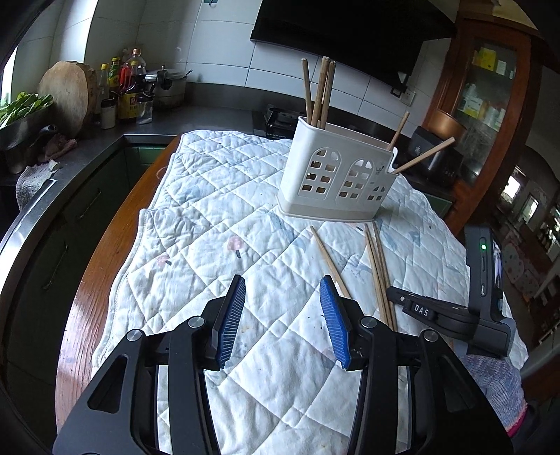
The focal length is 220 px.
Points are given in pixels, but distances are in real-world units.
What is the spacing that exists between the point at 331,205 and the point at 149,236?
0.27 meters

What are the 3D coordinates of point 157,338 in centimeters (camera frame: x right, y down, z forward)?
(-5.0, 4.5, 6.8)

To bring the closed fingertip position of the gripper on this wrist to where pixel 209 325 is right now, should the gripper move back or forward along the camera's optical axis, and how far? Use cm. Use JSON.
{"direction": "back", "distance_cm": 5.4}

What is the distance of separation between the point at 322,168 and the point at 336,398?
0.919ft

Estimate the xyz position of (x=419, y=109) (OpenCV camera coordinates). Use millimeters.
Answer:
(918, -784, 1079)

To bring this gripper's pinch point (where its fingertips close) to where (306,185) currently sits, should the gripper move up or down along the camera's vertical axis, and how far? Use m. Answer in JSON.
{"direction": "up", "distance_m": 0.094}

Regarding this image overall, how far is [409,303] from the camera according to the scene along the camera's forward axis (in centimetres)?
17.8

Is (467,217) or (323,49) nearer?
(323,49)

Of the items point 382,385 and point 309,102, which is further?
point 309,102

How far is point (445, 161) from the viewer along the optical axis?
2.739ft

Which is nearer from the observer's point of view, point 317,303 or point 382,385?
point 382,385

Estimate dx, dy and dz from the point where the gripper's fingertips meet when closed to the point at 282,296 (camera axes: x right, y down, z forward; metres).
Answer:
(0.000, 0.042, 0.096)

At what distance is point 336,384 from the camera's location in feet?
0.52

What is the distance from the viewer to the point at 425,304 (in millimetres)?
154

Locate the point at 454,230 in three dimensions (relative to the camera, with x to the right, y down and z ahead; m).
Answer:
(0.996, 0.026, 0.956)

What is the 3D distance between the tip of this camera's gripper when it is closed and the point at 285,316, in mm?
98

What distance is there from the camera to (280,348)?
18.1 cm

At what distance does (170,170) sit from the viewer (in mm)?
366

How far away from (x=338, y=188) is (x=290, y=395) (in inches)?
11.03

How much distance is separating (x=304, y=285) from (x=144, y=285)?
0.593 ft

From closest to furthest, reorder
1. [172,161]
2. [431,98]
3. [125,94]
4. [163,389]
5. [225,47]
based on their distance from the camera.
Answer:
[163,389] → [172,161] → [125,94] → [225,47] → [431,98]

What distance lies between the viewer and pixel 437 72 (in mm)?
880

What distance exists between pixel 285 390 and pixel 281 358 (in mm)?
32

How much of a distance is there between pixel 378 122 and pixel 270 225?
48.04 inches

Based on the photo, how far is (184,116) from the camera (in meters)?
0.72

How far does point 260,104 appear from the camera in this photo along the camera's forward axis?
982 millimetres

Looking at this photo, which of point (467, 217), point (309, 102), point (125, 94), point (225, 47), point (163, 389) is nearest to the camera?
point (163, 389)
